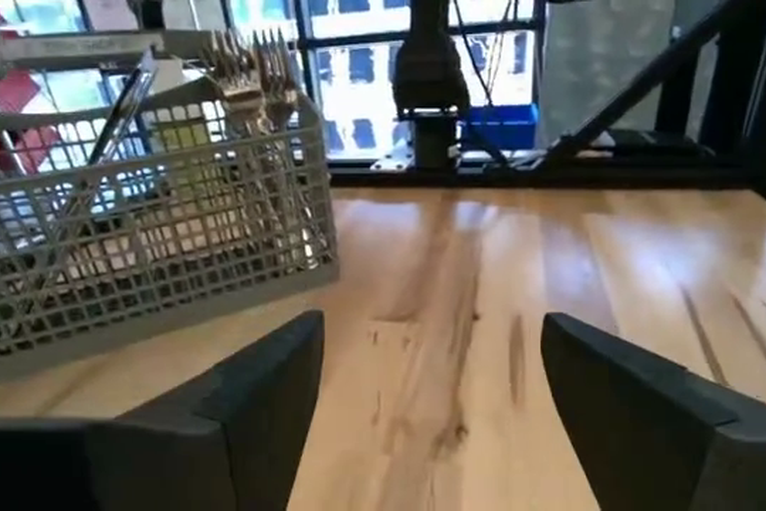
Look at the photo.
Query: Fingertips to the basket at (x=193, y=240), what's the distance?
Result: About 0.280 m.
